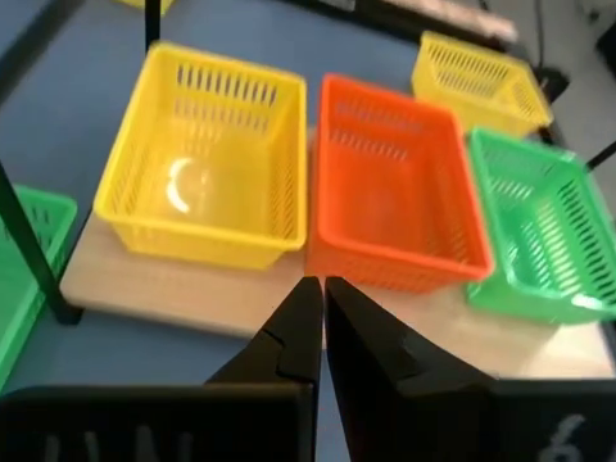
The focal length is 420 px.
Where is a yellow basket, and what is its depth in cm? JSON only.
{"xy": [469, 78], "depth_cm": 54.1}
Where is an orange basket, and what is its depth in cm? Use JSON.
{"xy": [398, 238], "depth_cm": 31.9}
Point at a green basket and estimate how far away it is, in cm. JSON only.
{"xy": [564, 281], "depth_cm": 34.3}
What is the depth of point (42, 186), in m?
0.313
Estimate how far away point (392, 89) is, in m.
0.517
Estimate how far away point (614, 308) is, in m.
0.282
